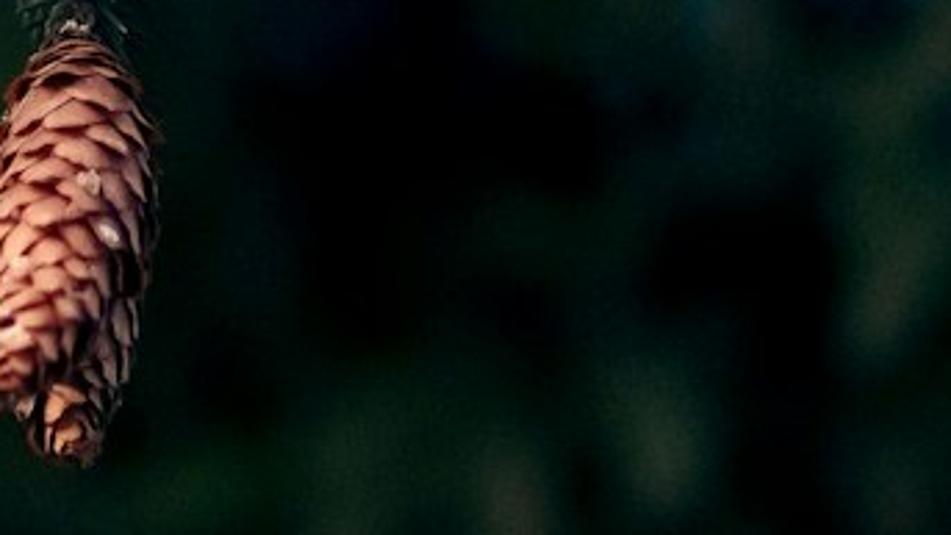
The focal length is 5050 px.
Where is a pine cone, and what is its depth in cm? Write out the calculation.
Pixel: (67, 242)
Endpoints: (67, 469), (81, 31)
Apparent size = sqrt((81 - 67)^2 + (469 - 31)^2) = 438 px
Real size ≈ 7.8 cm
Depth = focal length * real size / apparent size = 5050 * 7.8 / 438 = 89.9 cm
